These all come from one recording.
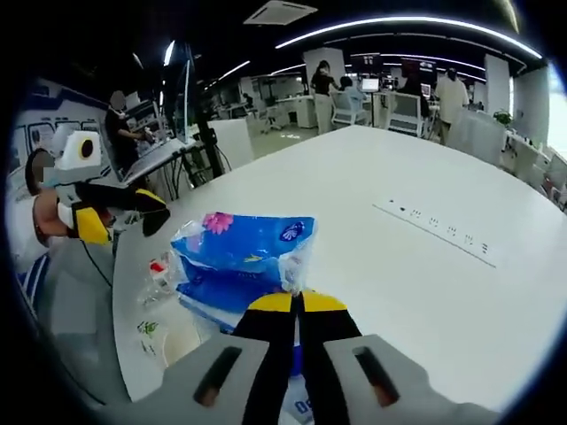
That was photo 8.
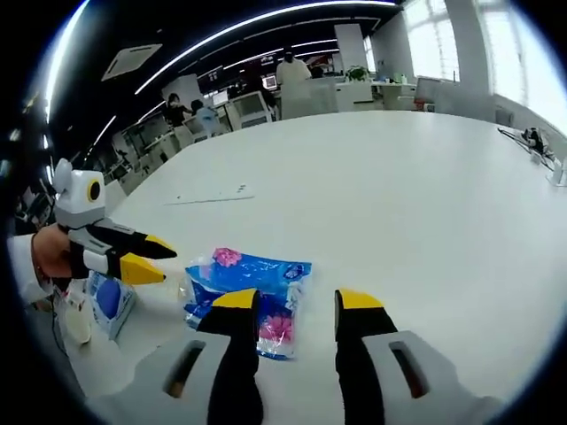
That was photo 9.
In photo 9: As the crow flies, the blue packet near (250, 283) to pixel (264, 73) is 338.4 centimeters.
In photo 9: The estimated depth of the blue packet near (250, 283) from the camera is 18.9 centimeters.
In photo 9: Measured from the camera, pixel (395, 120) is 54.5 centimeters away.
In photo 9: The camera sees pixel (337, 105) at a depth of 121.5 centimeters.
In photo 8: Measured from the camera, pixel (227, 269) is 12.6 centimeters away.
